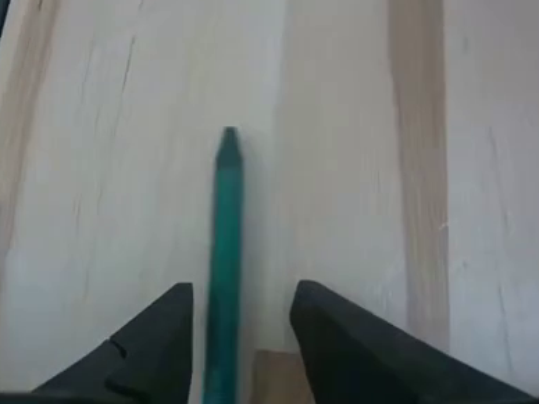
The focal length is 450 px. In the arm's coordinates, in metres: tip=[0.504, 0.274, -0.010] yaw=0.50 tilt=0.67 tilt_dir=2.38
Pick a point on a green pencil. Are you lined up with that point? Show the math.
Green pencil: at (222, 261)
Going straight down, the gripper lands at: (248, 300)
Offset right in the picture ≈ -0.004 m
Offset up in the picture ≈ 0.008 m
Picture right, in the arm's axes = (cos(yaw), sin(yaw)) = (cos(0.50), sin(0.50)) = (0.878, 0.479)
Picture up, in the arm's axes = (-sin(yaw), cos(yaw)) = (-0.479, 0.878)
Move = offset right × picture right + offset up × picture up = -0.004 × (0.878, 0.479) + 0.008 × (-0.479, 0.878) = (-0.007, 0.005) m
New position = tip + move = (0.504, 0.274) + (-0.007, 0.005) = (0.497, 0.279) m
Distance to move = √((-0.007)² + 0.005²) = 0.009 m
Lined up (within 0.02 m)? 0.009 < 0.02, so yes
